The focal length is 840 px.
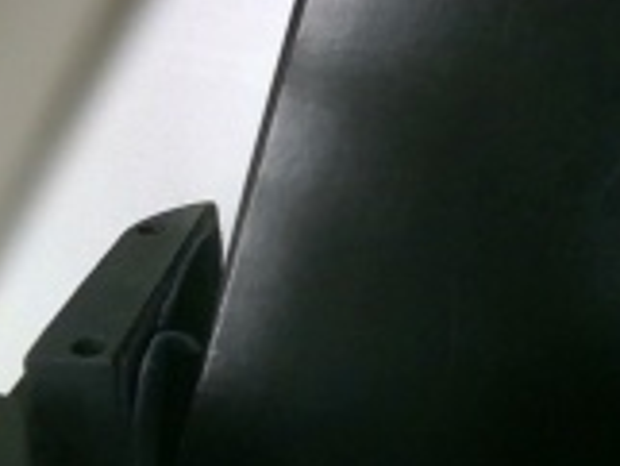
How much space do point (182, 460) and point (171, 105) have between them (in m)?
0.070

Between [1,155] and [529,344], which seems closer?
[529,344]

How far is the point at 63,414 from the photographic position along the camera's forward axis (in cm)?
7.2

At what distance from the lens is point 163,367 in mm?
80

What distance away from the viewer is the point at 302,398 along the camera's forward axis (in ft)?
0.254

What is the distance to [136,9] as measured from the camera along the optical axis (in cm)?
13.3

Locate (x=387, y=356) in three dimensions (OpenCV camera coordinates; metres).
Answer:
(0.007, 0.011, 0.077)

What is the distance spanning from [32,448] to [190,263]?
0.086 feet

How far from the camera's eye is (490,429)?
0.246 feet

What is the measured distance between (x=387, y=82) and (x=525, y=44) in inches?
0.53

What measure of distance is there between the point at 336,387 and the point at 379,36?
0.033 meters

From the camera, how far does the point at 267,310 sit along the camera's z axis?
0.079 metres

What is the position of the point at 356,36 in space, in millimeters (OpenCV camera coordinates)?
(5, -19, 79)

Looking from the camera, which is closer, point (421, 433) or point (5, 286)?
point (421, 433)

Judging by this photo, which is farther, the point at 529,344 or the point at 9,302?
the point at 9,302

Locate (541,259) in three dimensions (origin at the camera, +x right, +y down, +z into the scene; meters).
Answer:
(0.021, 0.002, 0.075)

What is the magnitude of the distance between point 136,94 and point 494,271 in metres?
0.078

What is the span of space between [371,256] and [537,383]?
19 millimetres

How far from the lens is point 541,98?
7.6 cm

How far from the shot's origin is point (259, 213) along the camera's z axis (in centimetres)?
8.0

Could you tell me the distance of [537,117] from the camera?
7.6 cm
